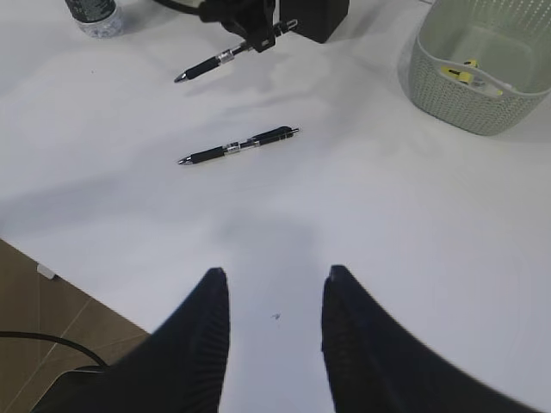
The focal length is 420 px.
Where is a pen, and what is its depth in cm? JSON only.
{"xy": [284, 132], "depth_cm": 50.3}
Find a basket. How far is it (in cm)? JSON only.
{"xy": [496, 60], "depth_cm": 55.9}
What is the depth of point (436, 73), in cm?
45.3
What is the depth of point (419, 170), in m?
0.482
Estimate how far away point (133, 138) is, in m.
0.515
